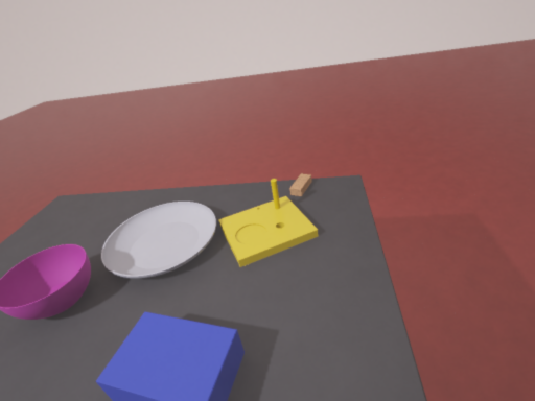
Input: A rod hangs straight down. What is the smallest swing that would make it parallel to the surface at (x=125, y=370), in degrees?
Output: About 90 degrees
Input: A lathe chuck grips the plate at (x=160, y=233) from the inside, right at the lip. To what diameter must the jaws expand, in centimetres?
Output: About 18.9cm
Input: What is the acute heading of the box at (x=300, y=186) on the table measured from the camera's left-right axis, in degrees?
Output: About 63 degrees
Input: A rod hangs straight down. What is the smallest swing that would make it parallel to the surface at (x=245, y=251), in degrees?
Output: About 89 degrees
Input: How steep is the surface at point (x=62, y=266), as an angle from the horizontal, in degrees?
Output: About 59 degrees
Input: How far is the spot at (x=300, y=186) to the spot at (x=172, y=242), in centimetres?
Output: About 26.1cm
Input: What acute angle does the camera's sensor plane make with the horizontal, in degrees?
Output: About 57 degrees
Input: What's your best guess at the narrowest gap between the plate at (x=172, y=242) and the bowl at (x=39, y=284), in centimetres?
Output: About 1.8cm
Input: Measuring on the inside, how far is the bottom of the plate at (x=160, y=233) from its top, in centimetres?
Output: About 2.3cm
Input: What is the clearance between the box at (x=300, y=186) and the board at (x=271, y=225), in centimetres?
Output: About 2.6cm
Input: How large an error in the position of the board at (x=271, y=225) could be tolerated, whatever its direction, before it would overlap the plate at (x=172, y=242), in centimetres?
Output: About 0.8cm
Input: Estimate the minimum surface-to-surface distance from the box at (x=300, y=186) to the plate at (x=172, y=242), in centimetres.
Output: About 15.8cm
